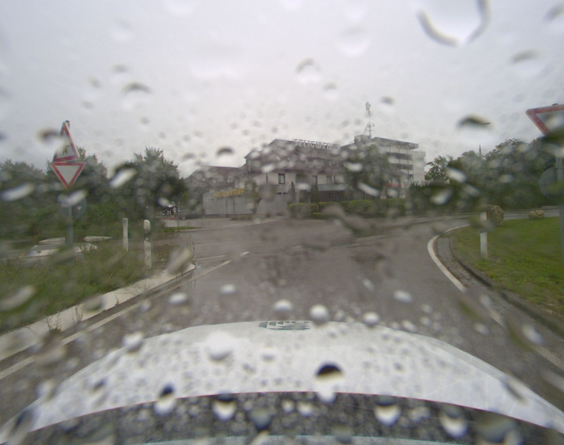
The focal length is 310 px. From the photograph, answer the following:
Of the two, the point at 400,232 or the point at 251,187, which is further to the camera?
the point at 251,187

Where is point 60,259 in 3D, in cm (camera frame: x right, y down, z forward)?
(-776, 127, 1090)

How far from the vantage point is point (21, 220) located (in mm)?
21259

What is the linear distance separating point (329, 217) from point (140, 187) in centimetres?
1598

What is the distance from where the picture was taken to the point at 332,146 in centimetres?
5595

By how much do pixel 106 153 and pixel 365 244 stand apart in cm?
783

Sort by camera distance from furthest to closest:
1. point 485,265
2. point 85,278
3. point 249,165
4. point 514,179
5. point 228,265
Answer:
point 249,165 → point 514,179 → point 228,265 → point 485,265 → point 85,278

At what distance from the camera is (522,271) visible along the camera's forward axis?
5952 millimetres

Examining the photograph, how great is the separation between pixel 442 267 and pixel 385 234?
6.11 m

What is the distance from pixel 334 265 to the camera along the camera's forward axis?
7379 millimetres

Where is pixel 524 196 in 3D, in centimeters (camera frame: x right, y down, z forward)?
(2532, -276, 3243)

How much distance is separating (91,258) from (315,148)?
50728 millimetres

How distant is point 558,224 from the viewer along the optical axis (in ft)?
40.8

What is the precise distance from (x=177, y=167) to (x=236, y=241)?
1488cm

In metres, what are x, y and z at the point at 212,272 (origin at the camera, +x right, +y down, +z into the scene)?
(-1.60, 1.12, 7.16)

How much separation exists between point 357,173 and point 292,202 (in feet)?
27.6

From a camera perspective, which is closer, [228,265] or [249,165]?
[228,265]

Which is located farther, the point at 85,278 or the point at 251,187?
the point at 251,187

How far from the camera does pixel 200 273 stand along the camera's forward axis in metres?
7.09

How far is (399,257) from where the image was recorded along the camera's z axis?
8.09 meters

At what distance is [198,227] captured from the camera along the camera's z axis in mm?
24668

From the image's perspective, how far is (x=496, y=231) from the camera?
11546mm

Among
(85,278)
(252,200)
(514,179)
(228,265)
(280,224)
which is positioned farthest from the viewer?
(514,179)
